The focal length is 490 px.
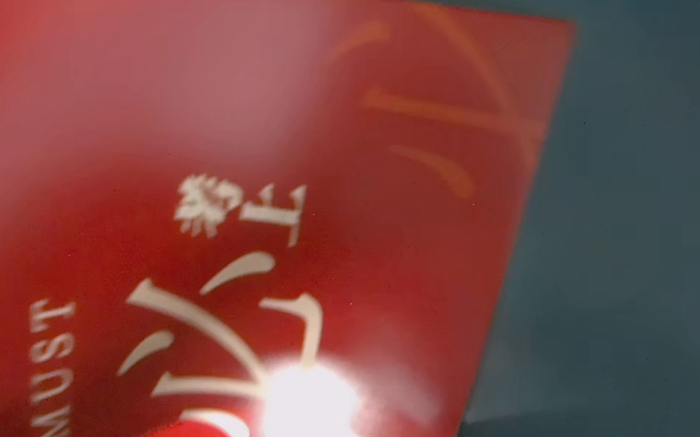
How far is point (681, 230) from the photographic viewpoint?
0.08m

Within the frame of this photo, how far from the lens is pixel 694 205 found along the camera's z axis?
83 mm

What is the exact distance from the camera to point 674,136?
0.08 m

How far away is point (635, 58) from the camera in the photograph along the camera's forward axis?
0.271 feet

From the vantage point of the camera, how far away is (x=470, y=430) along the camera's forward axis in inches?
3.72

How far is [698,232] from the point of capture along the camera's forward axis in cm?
8.3

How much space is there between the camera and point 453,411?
0.304 ft

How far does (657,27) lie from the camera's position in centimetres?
8.1

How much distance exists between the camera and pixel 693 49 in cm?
8.0
